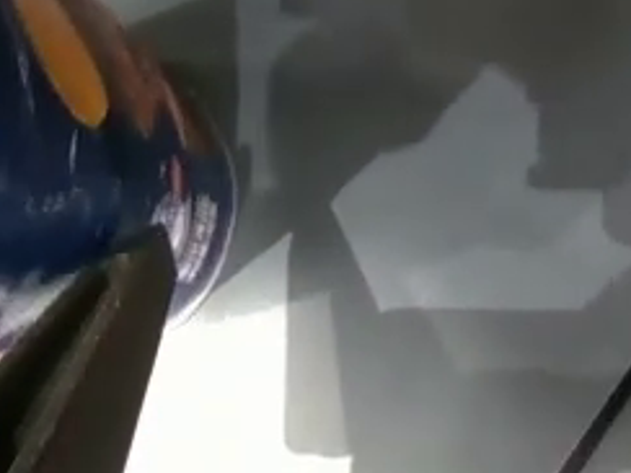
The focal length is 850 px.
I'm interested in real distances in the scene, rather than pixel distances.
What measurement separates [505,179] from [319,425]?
0.228ft

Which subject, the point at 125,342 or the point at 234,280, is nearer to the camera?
the point at 125,342

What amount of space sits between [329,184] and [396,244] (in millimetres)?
21

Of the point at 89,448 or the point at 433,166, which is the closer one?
the point at 89,448

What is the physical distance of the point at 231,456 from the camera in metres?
0.188

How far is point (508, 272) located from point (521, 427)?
0.114 feet

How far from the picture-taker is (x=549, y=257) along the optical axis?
0.610ft

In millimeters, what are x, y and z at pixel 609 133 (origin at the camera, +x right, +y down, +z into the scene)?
(68, -24, 189)

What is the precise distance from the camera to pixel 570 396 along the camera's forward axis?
18.0 cm

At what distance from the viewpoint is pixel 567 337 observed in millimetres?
182

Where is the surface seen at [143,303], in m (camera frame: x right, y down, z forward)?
(-0.022, 0.009, 0.115)

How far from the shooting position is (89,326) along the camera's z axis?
0.101 meters

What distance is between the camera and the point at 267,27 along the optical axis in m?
0.203

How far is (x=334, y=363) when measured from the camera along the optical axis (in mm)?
188

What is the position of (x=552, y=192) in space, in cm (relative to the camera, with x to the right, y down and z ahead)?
(5.4, -1.0, 18.8)

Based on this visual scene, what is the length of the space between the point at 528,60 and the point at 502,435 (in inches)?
3.41

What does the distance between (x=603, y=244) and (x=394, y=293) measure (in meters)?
0.049

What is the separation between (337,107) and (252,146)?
0.021m

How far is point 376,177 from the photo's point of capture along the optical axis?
0.194 meters

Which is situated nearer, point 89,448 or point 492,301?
point 89,448

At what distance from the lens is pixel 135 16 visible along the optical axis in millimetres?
207
